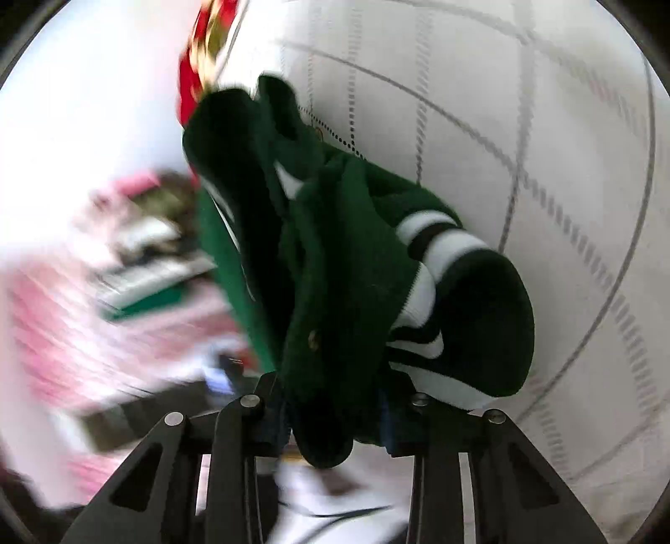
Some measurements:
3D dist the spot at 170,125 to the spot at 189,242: 0.86 m.
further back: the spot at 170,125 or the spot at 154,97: The spot at 170,125.
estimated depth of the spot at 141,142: 1.24 m.
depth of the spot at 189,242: 1.59 m.
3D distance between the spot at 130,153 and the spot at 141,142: 0.14 m.
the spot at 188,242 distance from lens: 1.58 m.
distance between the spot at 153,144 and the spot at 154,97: 0.47 m.
